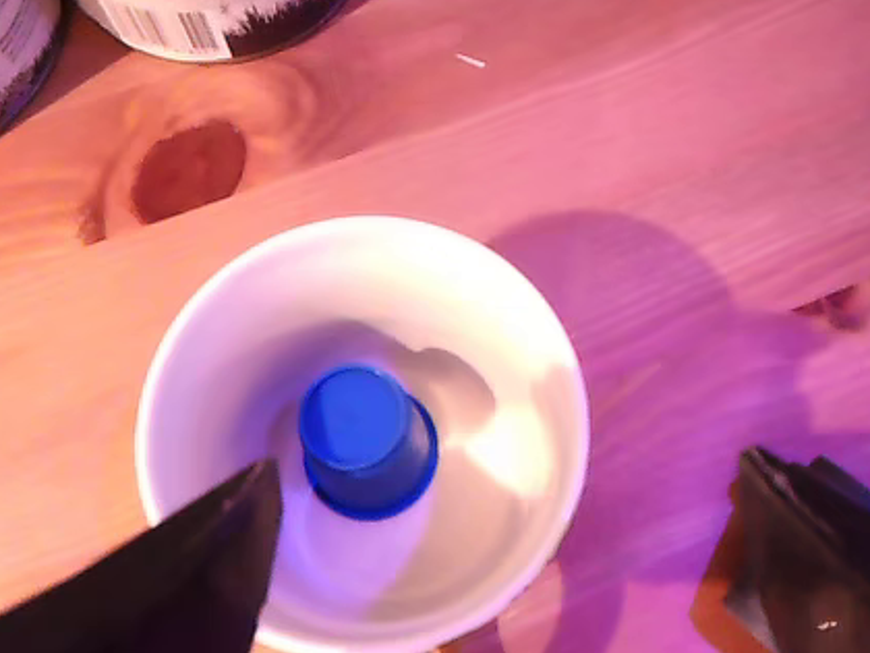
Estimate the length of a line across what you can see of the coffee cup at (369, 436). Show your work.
Actual size: about 8.2 cm
Opposite edges: (230, 264), (506, 606)
Apparent size = sqrt((506 - 230)^2 + (606 - 264)^2) = 439 px
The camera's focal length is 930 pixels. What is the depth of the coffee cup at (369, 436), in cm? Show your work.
Distance from the camera = focal length * actual size / apparent size = 930 * 8.2 / 439 = 17.4 cm
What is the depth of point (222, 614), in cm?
10.6
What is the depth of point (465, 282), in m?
0.189
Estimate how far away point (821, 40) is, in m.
0.294
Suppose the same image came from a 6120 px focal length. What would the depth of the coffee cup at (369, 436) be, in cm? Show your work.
Distance from the camera = focal length * actual size / apparent size = 6120 * 8.2 / 439 = 114.3 cm
